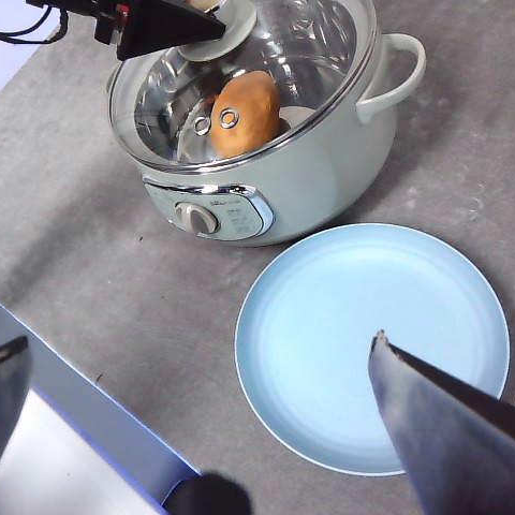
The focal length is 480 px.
- gripper-frame up/down to the potato at (x=245, y=111) (mm; use signs: + is up): 37
- the potato at (x=245, y=111) depth (mm): 426
- the potato at (x=245, y=111) L/R: right
